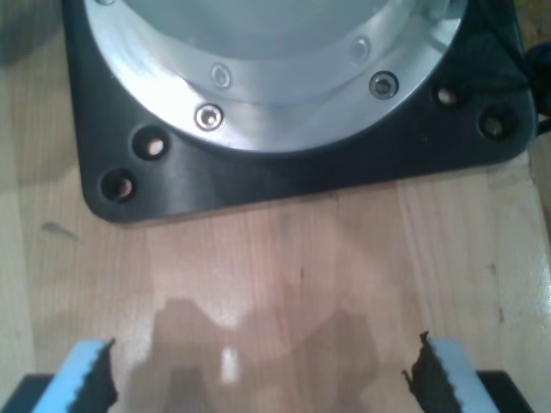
1. How far away from the viewer does pixel (9, 43) sit? Report lengths in cm.
18.7 centimeters.
2. Tell me the distance between the camera and the black base plate at (284, 177). Report lengths in cm.
15.8 centimeters.
3. Could you figure out which of pixel (250, 125) and pixel (63, 93) is farther away?
Pixel (63, 93).
